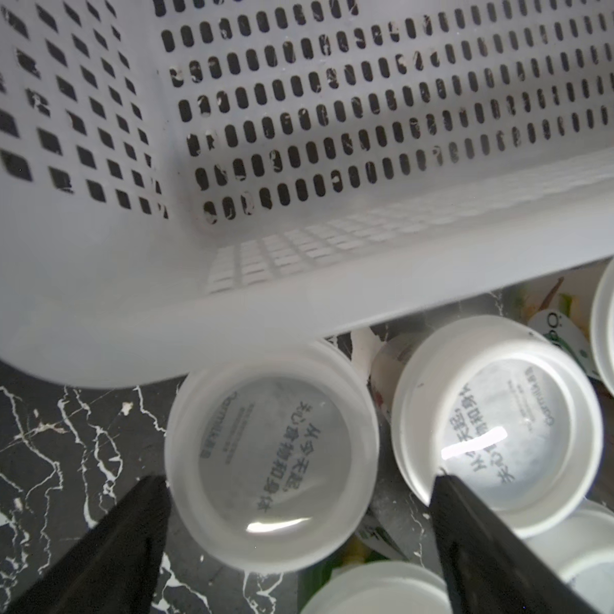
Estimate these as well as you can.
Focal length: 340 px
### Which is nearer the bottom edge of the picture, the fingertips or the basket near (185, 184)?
the fingertips

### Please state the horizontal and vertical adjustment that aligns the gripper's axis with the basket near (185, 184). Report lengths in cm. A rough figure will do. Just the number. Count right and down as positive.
-6, -6

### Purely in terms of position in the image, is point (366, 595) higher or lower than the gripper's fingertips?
lower

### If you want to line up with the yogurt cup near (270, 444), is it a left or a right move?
left

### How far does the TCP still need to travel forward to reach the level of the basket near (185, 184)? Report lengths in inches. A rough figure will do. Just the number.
4

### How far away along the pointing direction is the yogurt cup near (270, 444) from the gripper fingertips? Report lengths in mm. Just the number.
19

